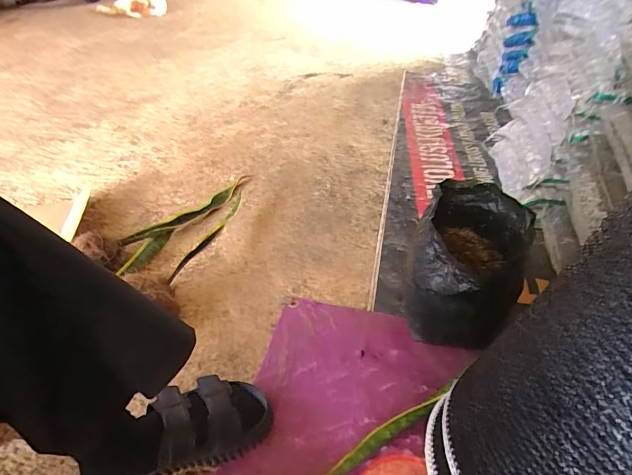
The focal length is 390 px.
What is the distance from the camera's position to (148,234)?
80.0cm

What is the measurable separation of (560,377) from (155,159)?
1102 millimetres

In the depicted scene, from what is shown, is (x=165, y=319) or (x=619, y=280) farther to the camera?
(x=165, y=319)

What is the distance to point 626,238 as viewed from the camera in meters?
0.28

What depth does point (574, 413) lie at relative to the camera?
0.28 m

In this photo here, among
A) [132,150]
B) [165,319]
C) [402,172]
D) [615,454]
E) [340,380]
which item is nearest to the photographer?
[615,454]

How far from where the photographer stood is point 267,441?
1.740 feet

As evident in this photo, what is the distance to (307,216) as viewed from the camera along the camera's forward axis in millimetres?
893

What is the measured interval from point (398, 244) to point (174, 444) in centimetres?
54.1

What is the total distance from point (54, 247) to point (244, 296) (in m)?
0.44

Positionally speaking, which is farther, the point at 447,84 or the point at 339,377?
the point at 447,84

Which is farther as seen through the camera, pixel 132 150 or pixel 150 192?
pixel 132 150

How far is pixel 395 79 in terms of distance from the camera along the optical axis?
1.49 metres

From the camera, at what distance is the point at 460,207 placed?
66.4 cm

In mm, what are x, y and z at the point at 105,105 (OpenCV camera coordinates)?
(-788, -492, 1448)

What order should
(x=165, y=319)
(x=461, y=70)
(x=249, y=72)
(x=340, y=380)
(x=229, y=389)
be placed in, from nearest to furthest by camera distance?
1. (x=165, y=319)
2. (x=229, y=389)
3. (x=340, y=380)
4. (x=461, y=70)
5. (x=249, y=72)

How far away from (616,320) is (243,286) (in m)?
0.60

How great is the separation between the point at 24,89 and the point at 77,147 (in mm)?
736

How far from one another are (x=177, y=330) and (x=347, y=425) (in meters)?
0.30

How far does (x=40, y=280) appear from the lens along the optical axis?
0.949 feet

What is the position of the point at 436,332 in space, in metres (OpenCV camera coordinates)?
(0.192, 0.151, 0.616)

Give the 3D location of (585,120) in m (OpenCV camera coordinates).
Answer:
(0.470, -0.203, 0.672)

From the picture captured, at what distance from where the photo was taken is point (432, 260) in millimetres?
554
